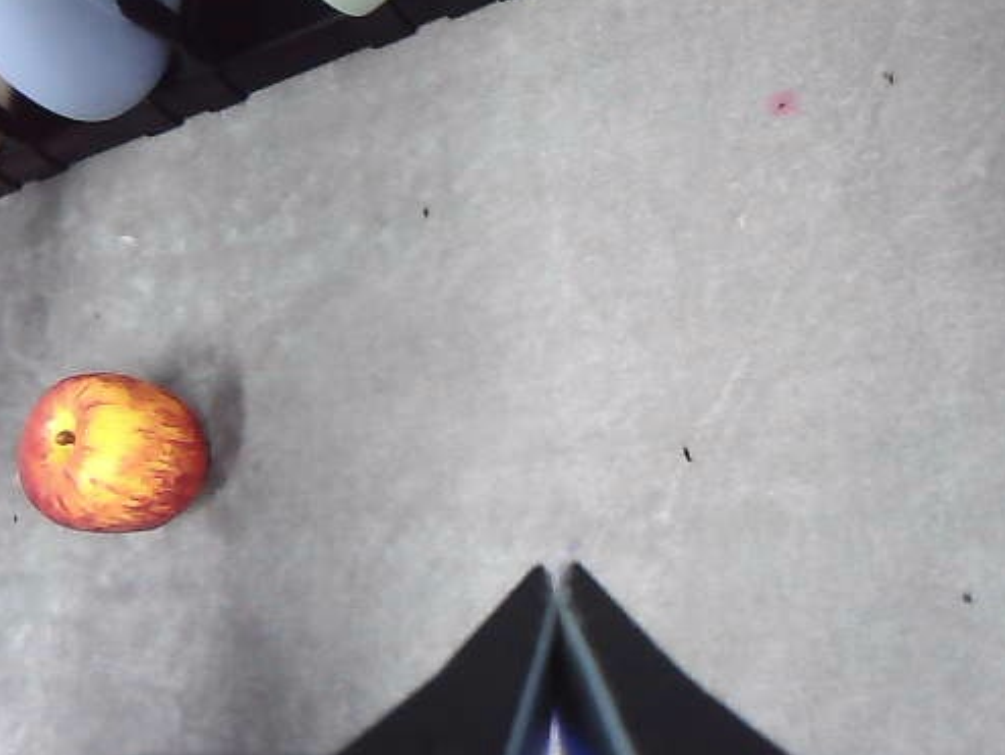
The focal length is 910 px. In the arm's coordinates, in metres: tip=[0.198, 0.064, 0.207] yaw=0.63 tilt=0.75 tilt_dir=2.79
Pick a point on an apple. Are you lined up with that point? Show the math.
Apple: at (112, 454)
Spot straight below the gripper: (826, 612)
Gap right in the image ≈ -0.284 m
Gap up in the image ≈ 0.062 m
Image right, in the arm's axes = (cos(yaw), sin(yaw)) = (cos(0.63), sin(0.63)) = (0.808, 0.589)
Image up, in the arm's axes = (-sin(yaw), cos(yaw)) = (-0.589, 0.808)
Move = gap right * image right + gap up * image up = -0.284 * (0.808, 0.589) + 0.062 * (-0.589, 0.808) = (-0.266, -0.117) m
New position = tip + move = (0.198, 0.064) + (-0.266, -0.117) = (-0.068, -0.053) m
Length of the move = sqrt((-0.266)^2 + (-0.117)^2) = 0.291 m
Lined up (within 0.02 m)? 0.291 >= 0.02, so no
